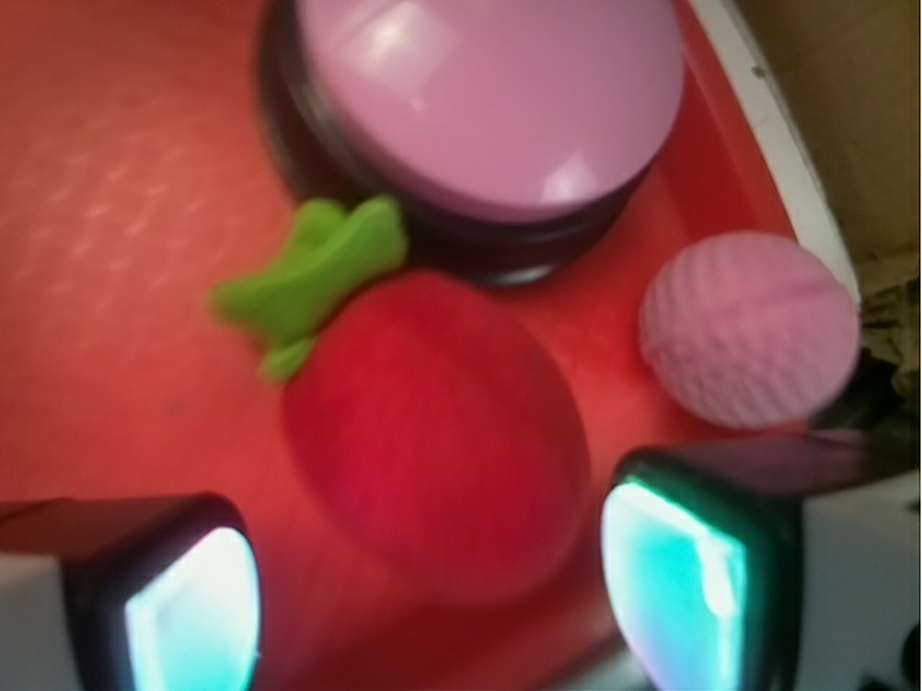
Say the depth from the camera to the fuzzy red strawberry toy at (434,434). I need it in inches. 2.5 in.
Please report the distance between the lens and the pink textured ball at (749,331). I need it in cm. 8.3 cm.
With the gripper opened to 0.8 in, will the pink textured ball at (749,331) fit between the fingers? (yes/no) No.
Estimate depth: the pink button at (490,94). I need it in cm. 7.7 cm.
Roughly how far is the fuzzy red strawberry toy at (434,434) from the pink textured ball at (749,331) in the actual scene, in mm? 61 mm.
